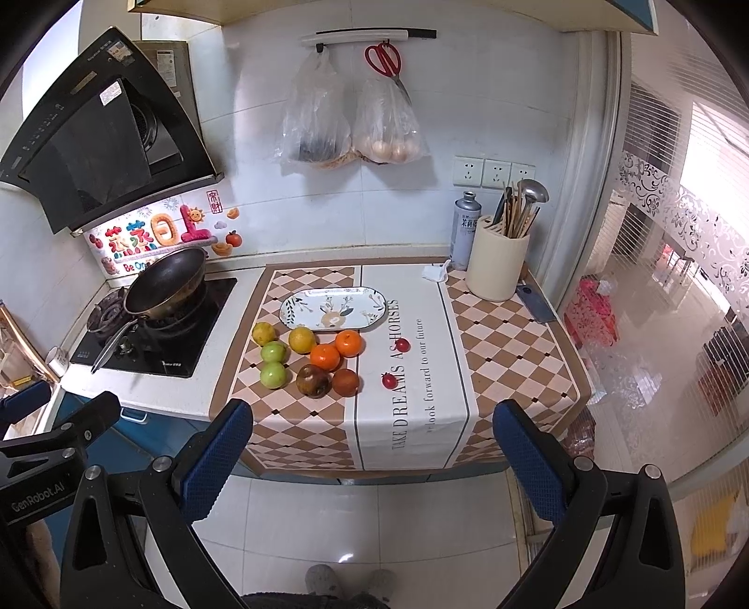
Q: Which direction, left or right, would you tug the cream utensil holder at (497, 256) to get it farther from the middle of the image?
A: right
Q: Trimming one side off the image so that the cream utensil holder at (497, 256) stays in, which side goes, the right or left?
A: left
